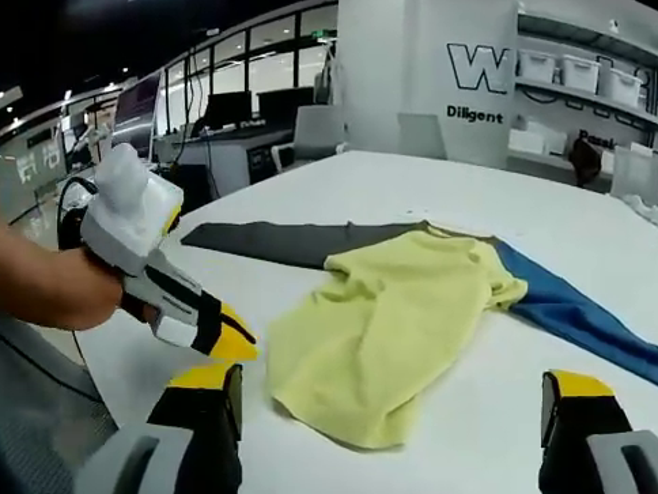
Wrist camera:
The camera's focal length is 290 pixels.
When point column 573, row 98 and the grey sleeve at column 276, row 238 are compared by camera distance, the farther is point column 573, row 98.
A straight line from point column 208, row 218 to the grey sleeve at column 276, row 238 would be 224 millimetres long.
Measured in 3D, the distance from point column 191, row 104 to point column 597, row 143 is 6070 millimetres.
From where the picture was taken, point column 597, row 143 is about 1570 millimetres away.
